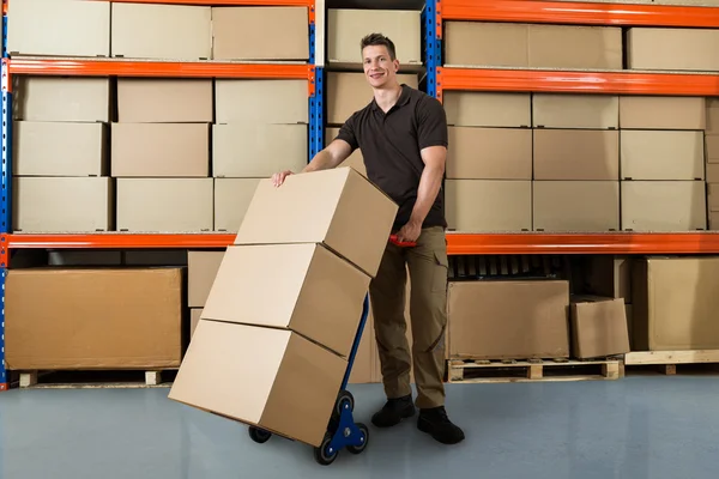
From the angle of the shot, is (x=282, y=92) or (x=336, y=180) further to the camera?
(x=282, y=92)

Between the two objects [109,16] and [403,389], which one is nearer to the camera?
[403,389]

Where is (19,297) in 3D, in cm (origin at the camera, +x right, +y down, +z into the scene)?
(-211, 36, 328)

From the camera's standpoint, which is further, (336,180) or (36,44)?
(36,44)

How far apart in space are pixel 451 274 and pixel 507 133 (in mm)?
1059

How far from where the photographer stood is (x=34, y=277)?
10.8 feet

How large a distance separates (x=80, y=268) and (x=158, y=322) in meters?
0.62

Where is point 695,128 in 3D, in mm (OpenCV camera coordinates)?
(2317, -764, 3645)

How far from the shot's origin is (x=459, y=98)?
3.53m

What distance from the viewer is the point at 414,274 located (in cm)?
252

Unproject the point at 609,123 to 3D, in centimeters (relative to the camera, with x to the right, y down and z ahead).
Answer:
(169, -78, 358)

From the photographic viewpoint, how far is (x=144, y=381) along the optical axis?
351 cm

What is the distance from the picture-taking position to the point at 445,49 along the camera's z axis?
352 centimetres

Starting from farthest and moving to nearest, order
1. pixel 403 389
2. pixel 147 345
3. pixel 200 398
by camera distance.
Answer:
pixel 147 345 → pixel 403 389 → pixel 200 398

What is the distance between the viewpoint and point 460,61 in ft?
11.5

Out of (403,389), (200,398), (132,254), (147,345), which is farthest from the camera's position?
(132,254)

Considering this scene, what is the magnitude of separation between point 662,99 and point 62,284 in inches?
163

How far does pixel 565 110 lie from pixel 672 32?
941 mm

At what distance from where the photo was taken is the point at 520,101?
3547mm

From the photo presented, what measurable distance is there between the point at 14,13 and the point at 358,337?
3.03 meters

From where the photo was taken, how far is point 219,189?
11.1 feet

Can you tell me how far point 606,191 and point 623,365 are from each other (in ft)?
3.85

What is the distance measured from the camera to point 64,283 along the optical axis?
3.29m
